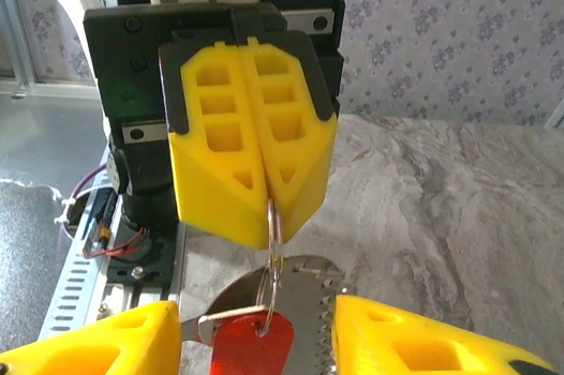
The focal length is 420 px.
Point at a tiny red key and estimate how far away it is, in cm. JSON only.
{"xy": [247, 365], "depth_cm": 11.8}
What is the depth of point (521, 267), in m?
0.52
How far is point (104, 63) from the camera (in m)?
0.15
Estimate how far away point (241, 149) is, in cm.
11.9
